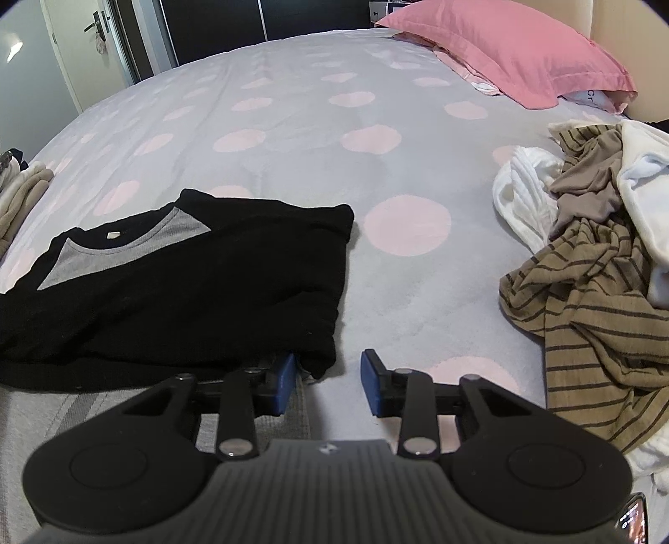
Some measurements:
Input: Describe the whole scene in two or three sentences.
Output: A two-fingered black gripper reaches over a bed covered in a pale sheet with pink dots. A black garment with a grey section at the neck lies in front of it, with piles of clothes and fabric to either side. A pink pillow rests at the far right, and a white door is visible in the background.
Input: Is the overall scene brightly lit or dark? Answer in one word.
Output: Bright
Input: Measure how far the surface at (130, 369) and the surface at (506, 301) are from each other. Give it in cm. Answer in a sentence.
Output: I'd say 24.7 cm.
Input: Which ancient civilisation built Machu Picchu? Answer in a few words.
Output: The Inca
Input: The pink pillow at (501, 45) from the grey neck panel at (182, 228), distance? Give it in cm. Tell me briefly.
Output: Approximately 68.2 cm.
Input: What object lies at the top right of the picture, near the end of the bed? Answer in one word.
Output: Pillow
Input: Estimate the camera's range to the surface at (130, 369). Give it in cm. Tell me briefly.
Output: Estimated at 17.3 cm.
